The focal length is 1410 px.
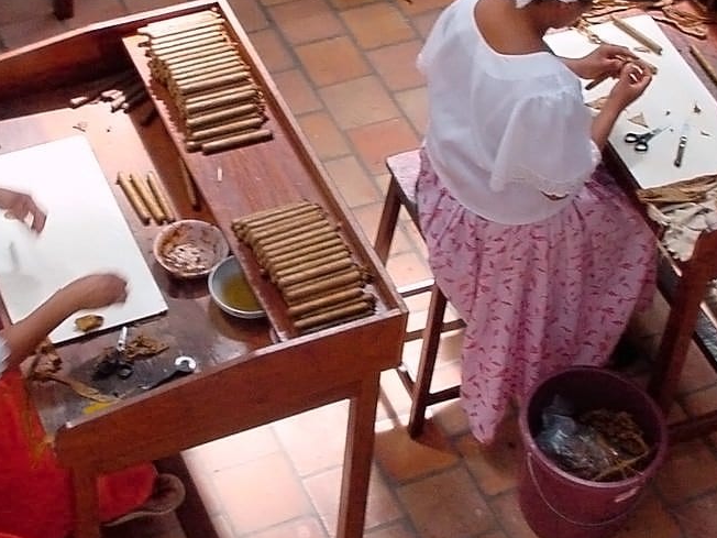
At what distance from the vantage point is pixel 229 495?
12.8 feet

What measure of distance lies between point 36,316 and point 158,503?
942mm

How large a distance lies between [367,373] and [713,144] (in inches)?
45.1

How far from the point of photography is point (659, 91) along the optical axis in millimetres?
3723

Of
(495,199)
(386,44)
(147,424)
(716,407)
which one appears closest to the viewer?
(147,424)

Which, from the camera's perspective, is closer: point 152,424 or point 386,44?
point 152,424

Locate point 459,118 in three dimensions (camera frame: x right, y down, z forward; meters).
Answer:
(0.24, -0.36, 3.37)

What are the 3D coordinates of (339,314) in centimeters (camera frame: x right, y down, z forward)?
(-4, 10, 303)

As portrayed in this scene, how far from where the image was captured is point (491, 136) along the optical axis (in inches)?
129

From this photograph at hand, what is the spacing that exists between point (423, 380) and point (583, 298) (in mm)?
504

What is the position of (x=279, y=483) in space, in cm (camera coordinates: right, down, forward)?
(-22, 60, 394)

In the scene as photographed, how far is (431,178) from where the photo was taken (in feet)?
11.9

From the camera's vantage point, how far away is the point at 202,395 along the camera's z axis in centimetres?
290

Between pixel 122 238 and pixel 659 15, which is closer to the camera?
pixel 122 238

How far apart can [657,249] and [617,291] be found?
0.15 meters

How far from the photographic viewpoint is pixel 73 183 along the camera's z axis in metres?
3.40

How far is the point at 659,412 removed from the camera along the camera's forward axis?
3668mm

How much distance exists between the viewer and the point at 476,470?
4003mm

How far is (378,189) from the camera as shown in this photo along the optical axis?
15.5 ft

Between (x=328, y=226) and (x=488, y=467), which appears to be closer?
(x=328, y=226)

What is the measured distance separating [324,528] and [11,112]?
1.39m

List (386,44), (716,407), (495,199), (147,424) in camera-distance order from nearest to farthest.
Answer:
(147,424)
(495,199)
(716,407)
(386,44)

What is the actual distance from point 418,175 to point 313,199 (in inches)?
22.3
